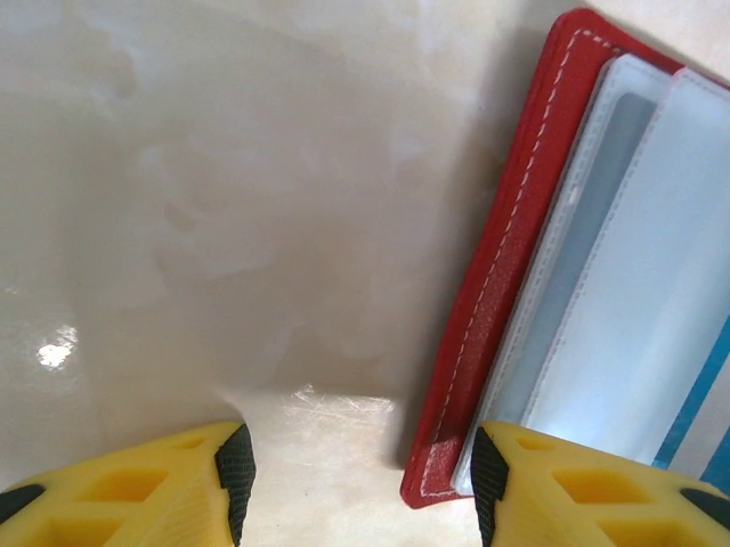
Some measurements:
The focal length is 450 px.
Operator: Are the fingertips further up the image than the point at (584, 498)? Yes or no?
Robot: yes
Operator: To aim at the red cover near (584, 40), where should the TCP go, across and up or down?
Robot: right 1.6 inches and up 3.0 inches
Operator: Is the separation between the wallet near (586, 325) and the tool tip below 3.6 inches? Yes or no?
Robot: yes
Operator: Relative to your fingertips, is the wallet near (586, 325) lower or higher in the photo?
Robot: higher
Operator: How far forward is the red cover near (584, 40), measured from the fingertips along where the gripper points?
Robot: 0.8 inches
